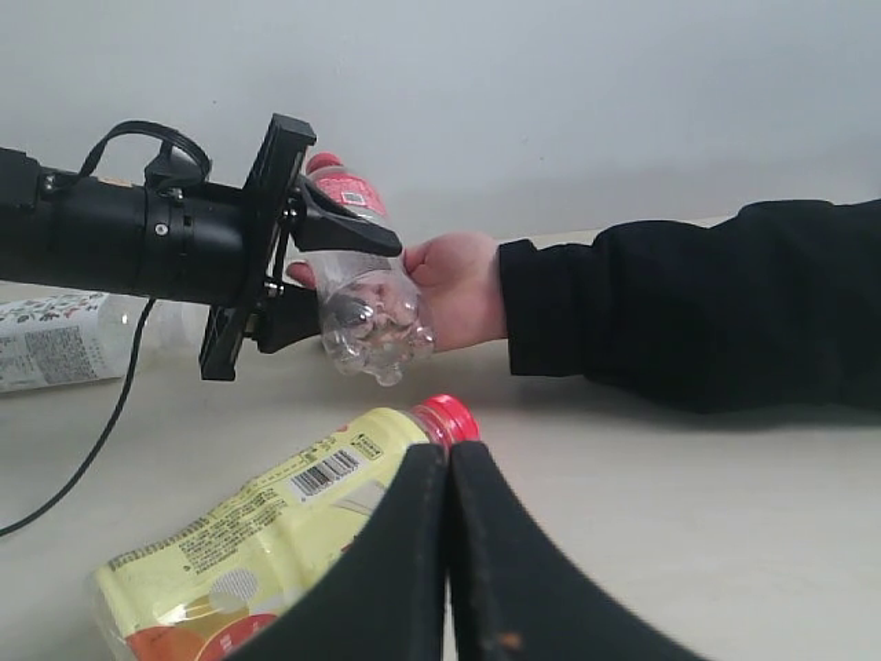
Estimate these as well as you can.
Fingertips to the sleeved forearm at pixel x=750, y=310: how far in inches?
11.4 inches.
Fingertips to the bottle at pixel x=375, y=310: how far in inches?
9.8 inches.
